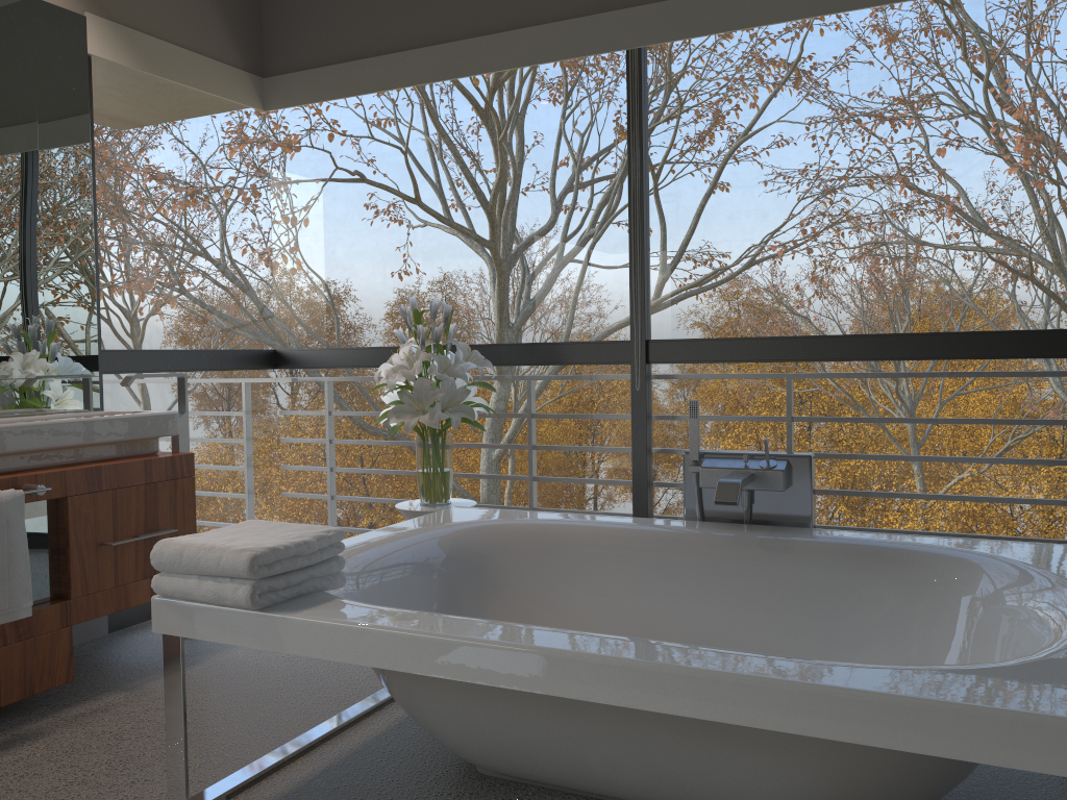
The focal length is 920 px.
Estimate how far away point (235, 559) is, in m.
2.039
